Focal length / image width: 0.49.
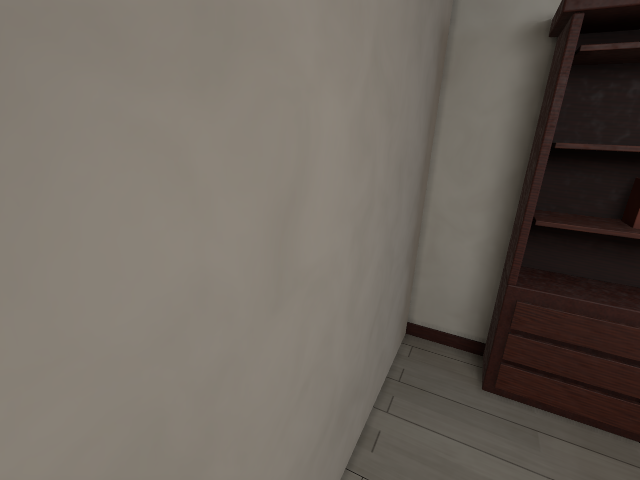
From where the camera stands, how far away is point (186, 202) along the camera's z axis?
495mm

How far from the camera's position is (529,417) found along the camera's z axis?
2.147 metres

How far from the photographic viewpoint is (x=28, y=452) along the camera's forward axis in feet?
1.183

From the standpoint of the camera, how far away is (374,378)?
6.754 ft

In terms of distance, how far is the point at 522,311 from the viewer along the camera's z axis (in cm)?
206.9

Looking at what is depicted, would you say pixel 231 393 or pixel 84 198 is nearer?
pixel 84 198

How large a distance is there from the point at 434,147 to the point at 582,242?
3.903 feet

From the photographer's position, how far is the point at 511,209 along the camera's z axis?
236.7cm

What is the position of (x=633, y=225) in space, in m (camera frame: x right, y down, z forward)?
(1.803, -0.083, 1.869)

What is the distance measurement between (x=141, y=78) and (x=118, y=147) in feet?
0.299

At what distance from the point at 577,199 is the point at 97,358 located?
104.94 inches

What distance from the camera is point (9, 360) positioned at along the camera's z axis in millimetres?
330

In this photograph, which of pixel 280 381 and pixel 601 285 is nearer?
pixel 280 381

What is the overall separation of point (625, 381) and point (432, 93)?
2.094 m

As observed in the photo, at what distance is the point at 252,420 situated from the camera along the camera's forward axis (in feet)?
2.582

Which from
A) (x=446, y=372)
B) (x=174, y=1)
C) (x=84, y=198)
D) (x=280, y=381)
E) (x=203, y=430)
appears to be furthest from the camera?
(x=446, y=372)

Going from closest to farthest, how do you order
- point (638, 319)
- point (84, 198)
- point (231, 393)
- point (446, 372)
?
point (84, 198), point (231, 393), point (638, 319), point (446, 372)

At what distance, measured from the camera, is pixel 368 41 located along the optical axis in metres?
1.017

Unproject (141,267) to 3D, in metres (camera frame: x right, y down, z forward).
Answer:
(-0.245, 0.038, 0.446)

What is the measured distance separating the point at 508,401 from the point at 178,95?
2.715 meters

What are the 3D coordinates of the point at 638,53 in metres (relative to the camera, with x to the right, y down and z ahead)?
(1.633, -0.956, 1.666)

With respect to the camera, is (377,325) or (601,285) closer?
(377,325)

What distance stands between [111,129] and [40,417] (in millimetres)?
336
